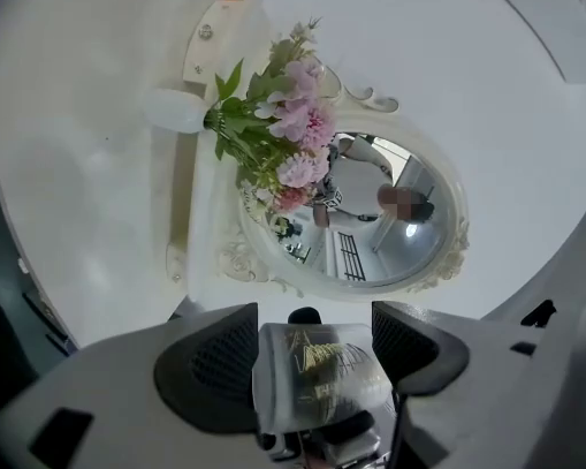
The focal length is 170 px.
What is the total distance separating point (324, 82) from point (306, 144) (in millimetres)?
235

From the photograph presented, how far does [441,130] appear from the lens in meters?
0.271

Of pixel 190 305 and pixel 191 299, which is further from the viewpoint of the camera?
pixel 190 305

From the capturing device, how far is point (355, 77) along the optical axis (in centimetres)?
26.2

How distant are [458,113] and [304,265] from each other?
60.2 centimetres

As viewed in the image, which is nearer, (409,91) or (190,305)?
(409,91)

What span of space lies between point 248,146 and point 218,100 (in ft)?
0.249

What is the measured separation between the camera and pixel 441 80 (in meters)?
0.224

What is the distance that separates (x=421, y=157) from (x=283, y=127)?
1.128 ft

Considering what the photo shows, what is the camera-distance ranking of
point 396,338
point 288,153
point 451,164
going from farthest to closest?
point 451,164 > point 288,153 > point 396,338

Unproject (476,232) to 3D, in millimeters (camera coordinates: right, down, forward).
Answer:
(543, 4, 360)

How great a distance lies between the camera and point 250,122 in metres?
0.167

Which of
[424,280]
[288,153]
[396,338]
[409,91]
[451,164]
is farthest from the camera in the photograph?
[424,280]

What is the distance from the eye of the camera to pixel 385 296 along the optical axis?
51.4 cm

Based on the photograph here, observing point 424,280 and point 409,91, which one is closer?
point 409,91

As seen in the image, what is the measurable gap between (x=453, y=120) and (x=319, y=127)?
1.267ft

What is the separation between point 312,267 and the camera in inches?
21.78

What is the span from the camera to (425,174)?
346 millimetres

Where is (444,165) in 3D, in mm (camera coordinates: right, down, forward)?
(352, -158, 299)

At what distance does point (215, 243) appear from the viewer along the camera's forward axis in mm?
507

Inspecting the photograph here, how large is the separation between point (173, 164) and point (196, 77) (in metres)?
0.181

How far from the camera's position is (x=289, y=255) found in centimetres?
52.8

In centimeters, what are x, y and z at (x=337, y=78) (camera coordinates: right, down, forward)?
(8.4, -31.6, 26.9)
